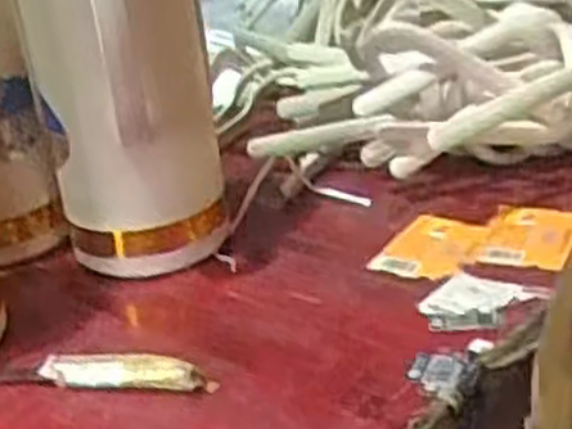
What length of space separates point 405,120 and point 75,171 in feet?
0.96

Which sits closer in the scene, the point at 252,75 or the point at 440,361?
the point at 440,361

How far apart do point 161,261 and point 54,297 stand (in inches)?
3.51

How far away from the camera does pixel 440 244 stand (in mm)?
803

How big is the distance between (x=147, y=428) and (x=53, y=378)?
8.7cm

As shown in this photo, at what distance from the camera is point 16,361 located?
2.316 ft

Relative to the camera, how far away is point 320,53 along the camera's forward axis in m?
0.94

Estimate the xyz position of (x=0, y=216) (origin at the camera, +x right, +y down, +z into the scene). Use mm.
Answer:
(-242, 2, 855)

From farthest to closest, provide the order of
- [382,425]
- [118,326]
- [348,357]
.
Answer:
[118,326] > [348,357] > [382,425]

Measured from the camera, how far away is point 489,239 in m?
0.80

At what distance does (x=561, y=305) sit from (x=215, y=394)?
0.25 metres

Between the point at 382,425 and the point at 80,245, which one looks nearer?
the point at 382,425

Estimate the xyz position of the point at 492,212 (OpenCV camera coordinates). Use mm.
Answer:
(172, -2, 836)

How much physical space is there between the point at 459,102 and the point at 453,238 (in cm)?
13.8

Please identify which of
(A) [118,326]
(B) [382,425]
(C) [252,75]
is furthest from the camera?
(C) [252,75]

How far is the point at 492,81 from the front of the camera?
86.9 centimetres

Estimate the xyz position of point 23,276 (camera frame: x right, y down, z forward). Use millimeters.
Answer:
(-208, 50, 800)

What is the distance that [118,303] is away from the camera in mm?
776

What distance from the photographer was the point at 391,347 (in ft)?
2.25

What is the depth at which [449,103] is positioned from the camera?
2.901ft

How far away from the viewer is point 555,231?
80.9cm

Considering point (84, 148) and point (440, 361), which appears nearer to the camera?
point (440, 361)

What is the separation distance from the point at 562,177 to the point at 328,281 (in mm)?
274
